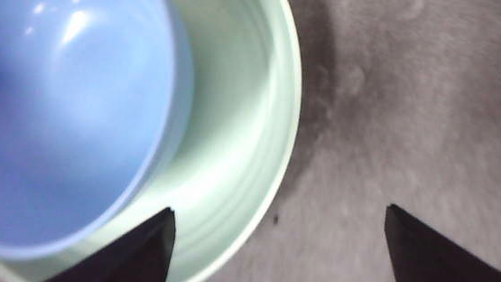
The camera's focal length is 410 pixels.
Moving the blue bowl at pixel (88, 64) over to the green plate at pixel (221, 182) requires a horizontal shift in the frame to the right.
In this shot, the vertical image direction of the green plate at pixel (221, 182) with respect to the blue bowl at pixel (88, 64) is down.
